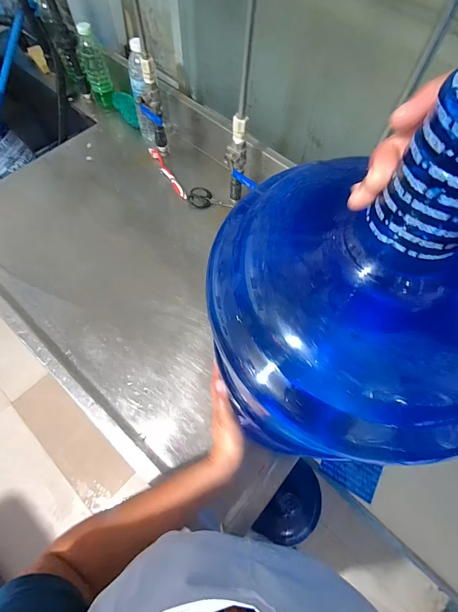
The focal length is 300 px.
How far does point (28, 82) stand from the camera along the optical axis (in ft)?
3.651

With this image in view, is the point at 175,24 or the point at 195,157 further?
the point at 195,157

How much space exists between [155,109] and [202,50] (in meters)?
0.184

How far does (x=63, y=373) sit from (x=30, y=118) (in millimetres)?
1141

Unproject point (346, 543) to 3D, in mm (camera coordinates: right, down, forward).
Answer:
(459, 924, 1184)

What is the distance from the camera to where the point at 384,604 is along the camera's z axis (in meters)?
1.110

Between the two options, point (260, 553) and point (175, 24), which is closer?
point (260, 553)

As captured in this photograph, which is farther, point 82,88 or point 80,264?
point 82,88

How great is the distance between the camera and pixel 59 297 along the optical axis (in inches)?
24.60

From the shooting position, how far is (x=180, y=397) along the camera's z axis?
54.7 centimetres

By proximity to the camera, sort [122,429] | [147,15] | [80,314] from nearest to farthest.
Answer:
[122,429] < [80,314] < [147,15]

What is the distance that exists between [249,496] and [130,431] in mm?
218

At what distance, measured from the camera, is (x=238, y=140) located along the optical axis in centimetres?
58.2

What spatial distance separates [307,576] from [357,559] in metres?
1.229

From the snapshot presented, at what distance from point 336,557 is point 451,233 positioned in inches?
57.55

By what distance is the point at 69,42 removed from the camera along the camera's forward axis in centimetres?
77.5

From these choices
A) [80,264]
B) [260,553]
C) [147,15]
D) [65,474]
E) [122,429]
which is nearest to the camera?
[260,553]

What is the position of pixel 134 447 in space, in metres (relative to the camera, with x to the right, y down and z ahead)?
(-0.154, 0.230, 0.496)

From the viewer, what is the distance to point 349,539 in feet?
3.887

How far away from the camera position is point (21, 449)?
1.340 m

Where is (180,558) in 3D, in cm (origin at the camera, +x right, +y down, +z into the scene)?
(-4.1, 21.3, 25.6)

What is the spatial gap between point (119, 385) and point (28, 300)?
0.856 ft

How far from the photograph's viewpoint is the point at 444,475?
2.285 feet
